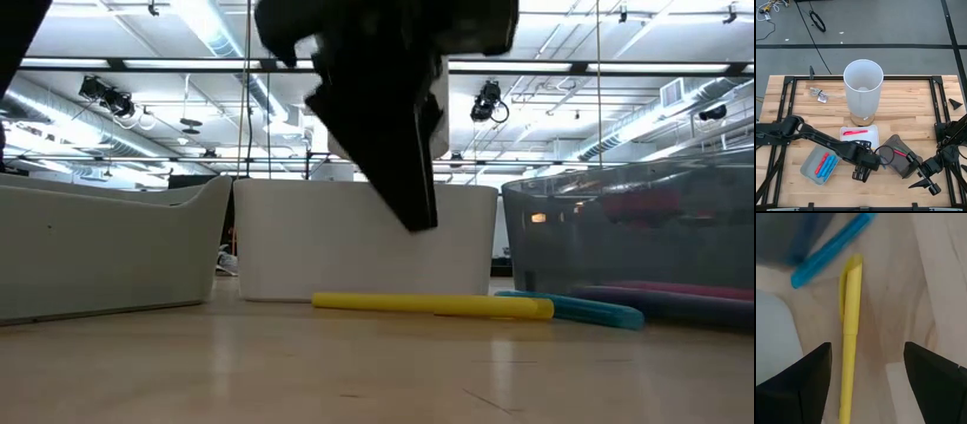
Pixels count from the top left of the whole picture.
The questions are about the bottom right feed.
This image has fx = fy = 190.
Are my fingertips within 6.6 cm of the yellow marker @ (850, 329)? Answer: Yes.
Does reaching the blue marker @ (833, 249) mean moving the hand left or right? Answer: Left.
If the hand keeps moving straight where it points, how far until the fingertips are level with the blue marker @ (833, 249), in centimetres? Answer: 6.3 cm.
